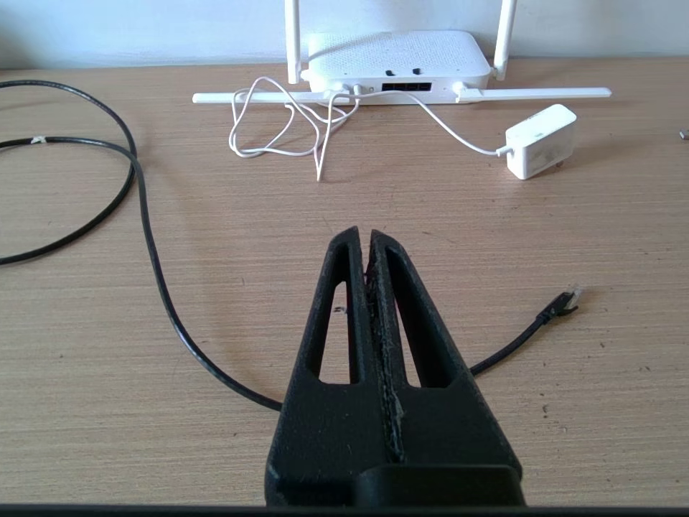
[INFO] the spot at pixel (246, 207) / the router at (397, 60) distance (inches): 10
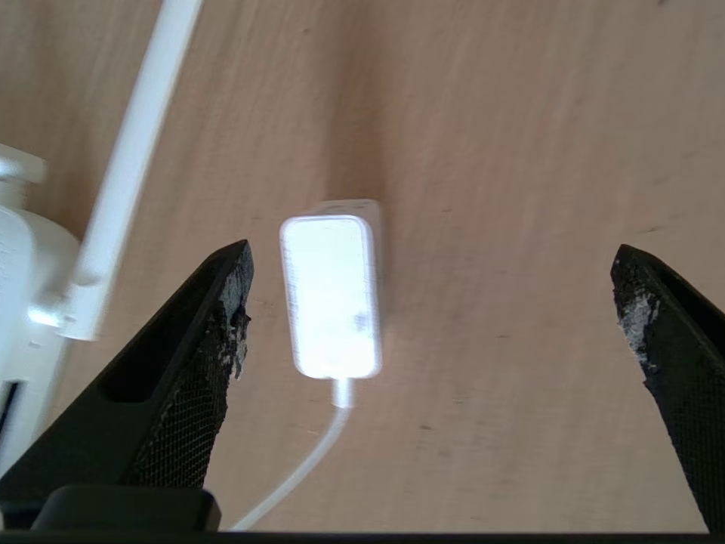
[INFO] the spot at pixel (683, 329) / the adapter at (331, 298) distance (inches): 4
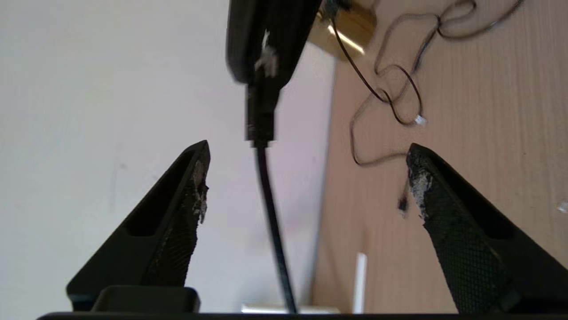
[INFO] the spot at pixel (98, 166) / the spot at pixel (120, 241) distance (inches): 16
